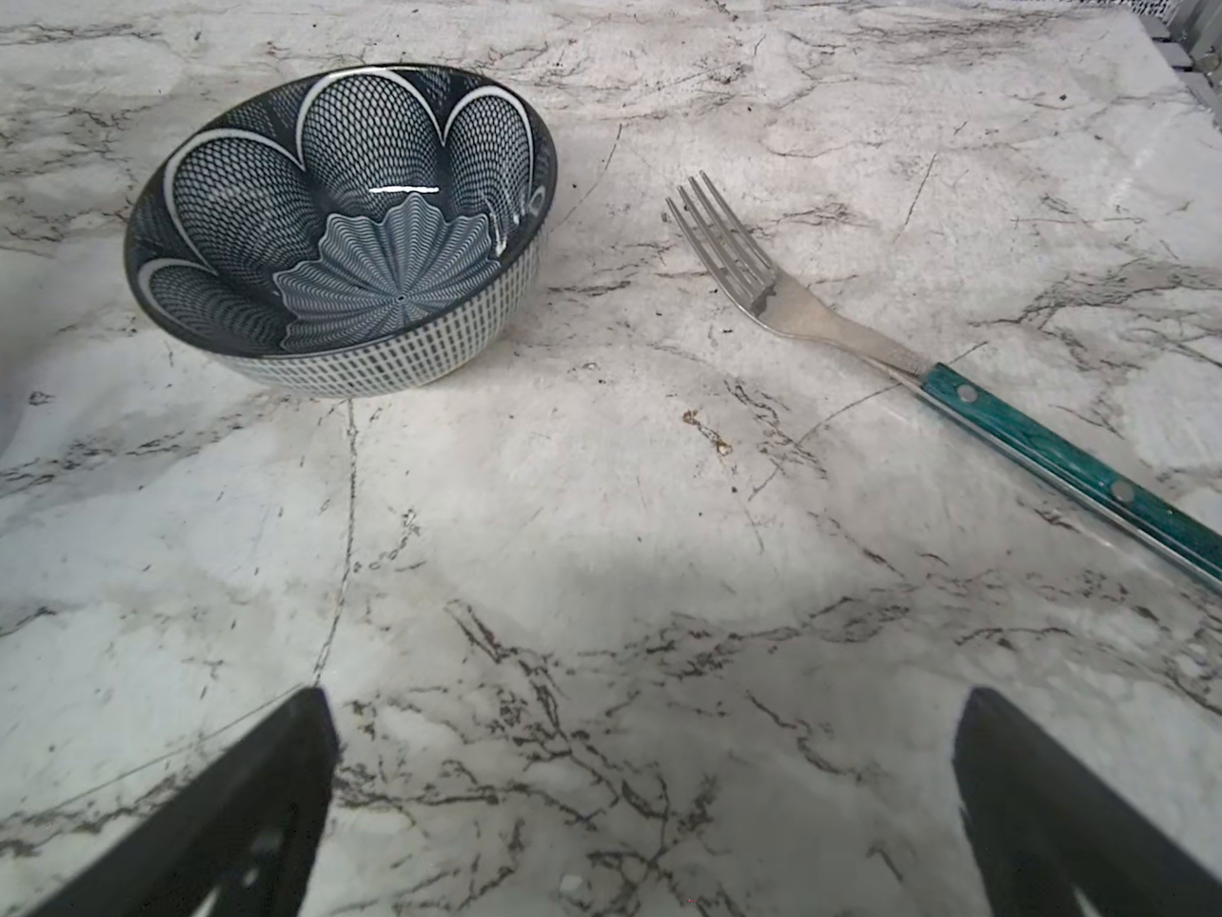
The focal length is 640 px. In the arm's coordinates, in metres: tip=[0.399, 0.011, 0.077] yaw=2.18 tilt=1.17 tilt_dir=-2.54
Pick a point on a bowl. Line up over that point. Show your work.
Bowl: at (350, 239)
Going straight down, the gripper lands at: (649, 805)
Offset right in the image ≈ -0.104 m
Offset up in the image ≈ 0.152 m
Image right, in the arm's axes = (cos(yaw), sin(yaw)) = (cos(2.18), sin(2.18)) = (-0.572, 0.820)
Image up, in the arm's axes = (-sin(yaw), cos(yaw)) = (-0.820, -0.572)
Move = offset right × image right + offset up × image up = -0.104 × (-0.572, 0.820) + 0.152 × (-0.820, -0.572) = (-0.065, -0.172) m
Goal = tip + move = (0.399, 0.011) + (-0.065, -0.172) = (0.334, -0.161) m
Distance to move = √((-0.065)² + (-0.172)²) = 0.184 m
Lined up before the move (within 0.02 m)? 0.184 ≥ 0.02, so no
